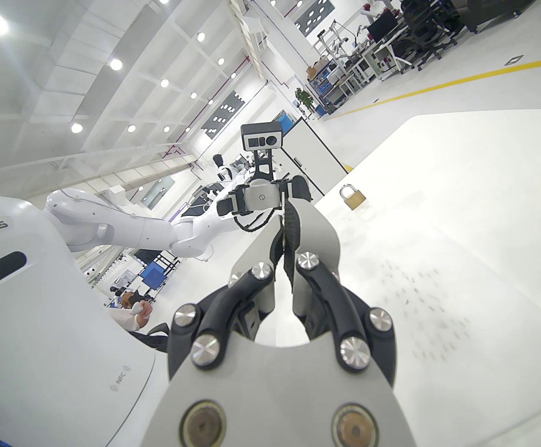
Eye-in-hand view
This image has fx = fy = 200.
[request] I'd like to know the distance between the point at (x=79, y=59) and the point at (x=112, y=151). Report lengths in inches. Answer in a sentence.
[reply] A string stretched from the point at (x=79, y=59) to the point at (x=112, y=151) would measure 93.9 in.
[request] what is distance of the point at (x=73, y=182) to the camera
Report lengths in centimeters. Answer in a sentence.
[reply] The point at (x=73, y=182) lies at roughly 411.8 cm from the camera.
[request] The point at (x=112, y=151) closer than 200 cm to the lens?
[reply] no
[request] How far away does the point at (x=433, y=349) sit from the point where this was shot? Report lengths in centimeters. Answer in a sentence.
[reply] In camera coordinates, the point at (x=433, y=349) has a depth of 18.8 cm.
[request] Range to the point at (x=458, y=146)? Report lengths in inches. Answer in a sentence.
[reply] The point at (x=458, y=146) lies at roughly 14.3 in from the camera.
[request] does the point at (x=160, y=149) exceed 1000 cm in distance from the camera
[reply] no
